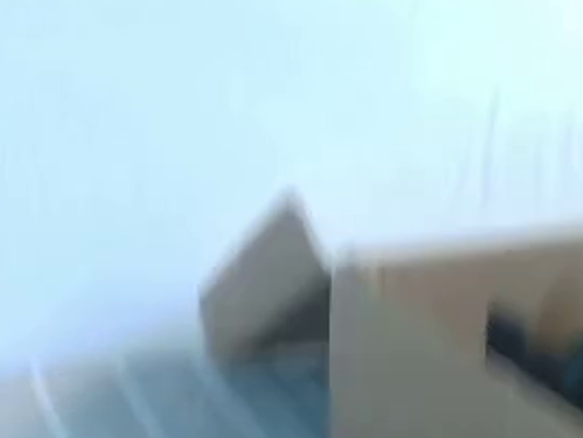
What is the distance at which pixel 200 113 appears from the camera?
2.433 feet

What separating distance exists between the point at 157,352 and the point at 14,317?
8.8cm

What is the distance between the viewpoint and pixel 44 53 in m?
0.702

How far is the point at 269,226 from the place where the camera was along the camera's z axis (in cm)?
67.5

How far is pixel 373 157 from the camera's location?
2.580 ft

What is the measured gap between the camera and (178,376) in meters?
0.752

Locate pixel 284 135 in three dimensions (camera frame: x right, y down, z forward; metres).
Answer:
(-0.004, -0.048, 0.763)

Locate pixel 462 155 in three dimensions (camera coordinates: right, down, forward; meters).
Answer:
(0.104, -0.039, 0.807)

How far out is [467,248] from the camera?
0.598m

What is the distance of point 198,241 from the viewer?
2.513 feet

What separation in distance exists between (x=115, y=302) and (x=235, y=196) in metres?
0.092

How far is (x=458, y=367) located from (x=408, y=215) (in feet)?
1.106

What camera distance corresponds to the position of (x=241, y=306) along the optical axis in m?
0.742

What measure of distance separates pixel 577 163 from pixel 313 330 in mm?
212

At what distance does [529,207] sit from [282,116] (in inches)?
7.12

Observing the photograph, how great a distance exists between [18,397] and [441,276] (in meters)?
0.264

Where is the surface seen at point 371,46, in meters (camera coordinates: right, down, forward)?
(0.046, -0.098, 0.764)

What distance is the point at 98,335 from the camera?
0.764 metres
